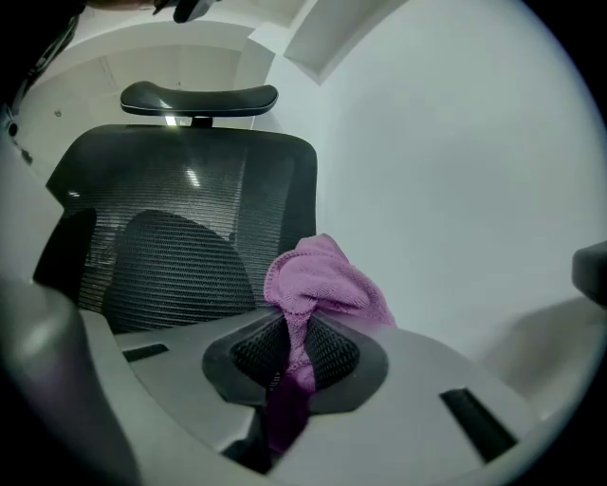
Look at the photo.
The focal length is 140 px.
### What is the distance between the camera and the spot at [324, 334] in inches?
I'd say 2.9 in.

### Could you estimate how far the spot at [410, 157] is from the camera in inches?
Around 6.0 in.

### Could you check if the spot at [364, 324] is closer to the camera than 2 in?
no

